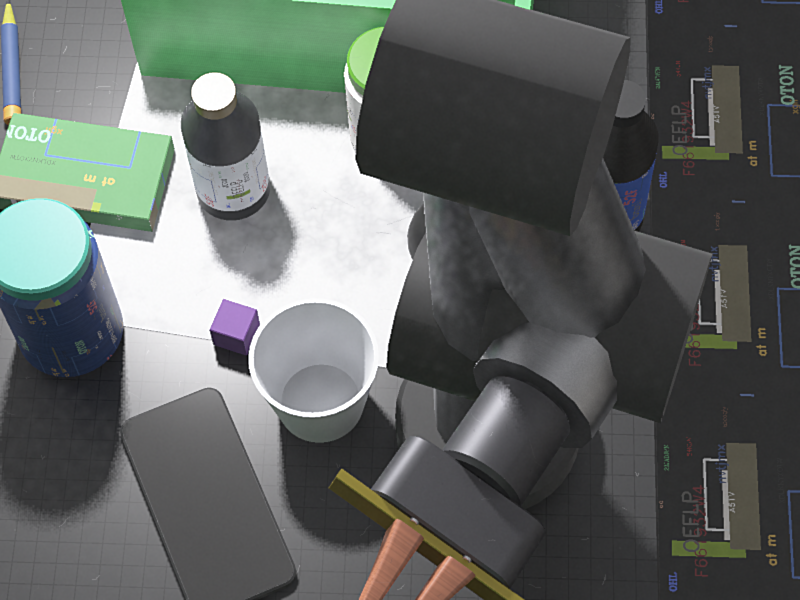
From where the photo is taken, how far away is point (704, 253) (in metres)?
1.070

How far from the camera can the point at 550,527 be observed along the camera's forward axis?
1325 millimetres

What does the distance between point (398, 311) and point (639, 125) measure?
0.251 m

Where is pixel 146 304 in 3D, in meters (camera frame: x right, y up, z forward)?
(-0.187, -0.003, 1.407)

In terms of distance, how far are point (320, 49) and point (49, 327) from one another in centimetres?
30.3

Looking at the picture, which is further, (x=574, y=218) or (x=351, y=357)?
(x=351, y=357)

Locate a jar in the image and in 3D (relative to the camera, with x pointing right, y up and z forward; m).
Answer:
(56, 289), at (-0.228, 0.007, 1.264)

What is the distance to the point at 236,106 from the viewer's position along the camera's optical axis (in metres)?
1.340

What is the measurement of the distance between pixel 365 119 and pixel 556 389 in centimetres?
21.0

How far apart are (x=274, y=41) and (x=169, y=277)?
0.193 m

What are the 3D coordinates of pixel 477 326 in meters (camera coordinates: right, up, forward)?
(0.045, -0.015, 1.101)

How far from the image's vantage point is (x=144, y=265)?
4.663ft

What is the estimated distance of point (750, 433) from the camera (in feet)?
7.746

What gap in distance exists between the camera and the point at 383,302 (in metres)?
1.403

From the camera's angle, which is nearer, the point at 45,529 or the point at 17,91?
the point at 45,529

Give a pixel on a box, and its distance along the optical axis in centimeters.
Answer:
(86, 169), 143.4 centimeters

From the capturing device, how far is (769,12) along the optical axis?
8.636 feet

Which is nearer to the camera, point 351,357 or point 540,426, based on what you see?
point 540,426

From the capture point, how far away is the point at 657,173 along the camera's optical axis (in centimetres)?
252.5
